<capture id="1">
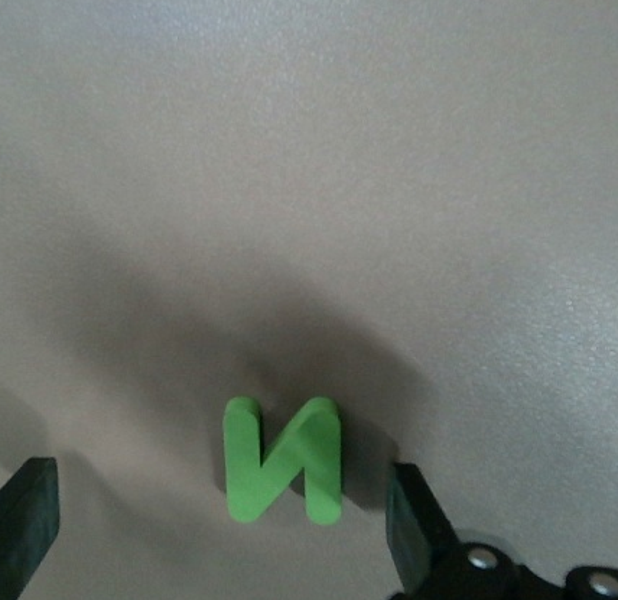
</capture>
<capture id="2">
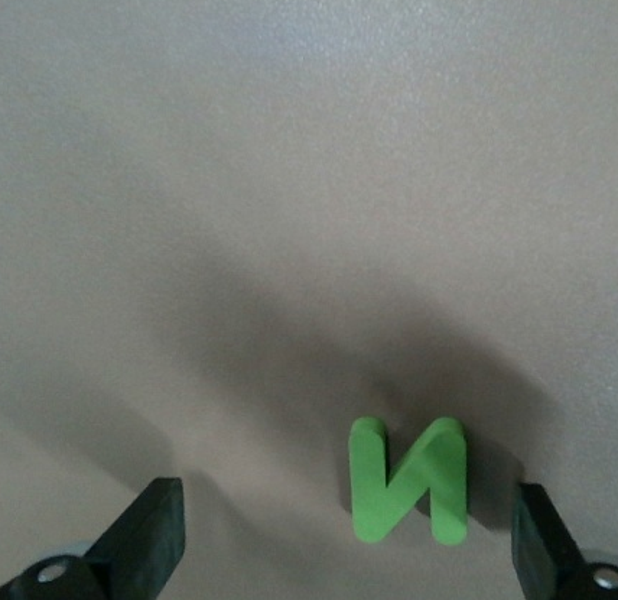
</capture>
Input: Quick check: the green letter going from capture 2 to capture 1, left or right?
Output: left
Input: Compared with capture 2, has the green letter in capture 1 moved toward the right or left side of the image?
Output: left
